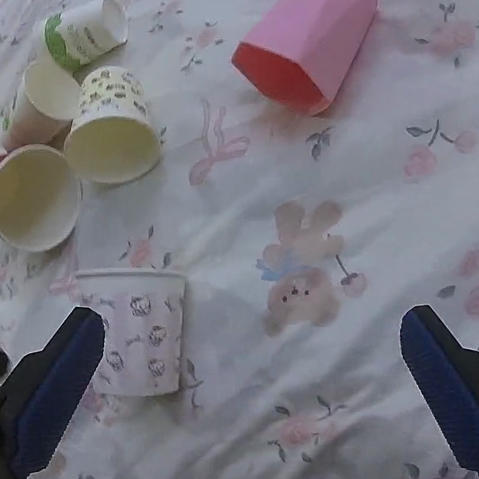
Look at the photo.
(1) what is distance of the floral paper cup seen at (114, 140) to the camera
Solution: 26.7 cm
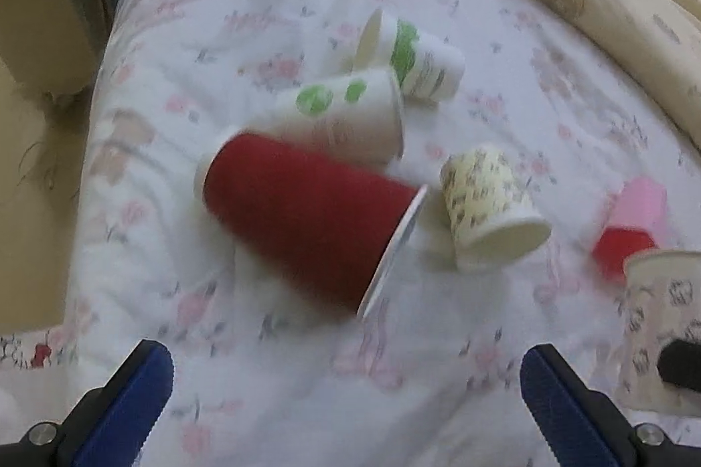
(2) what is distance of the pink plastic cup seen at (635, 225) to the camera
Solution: 26.8 cm
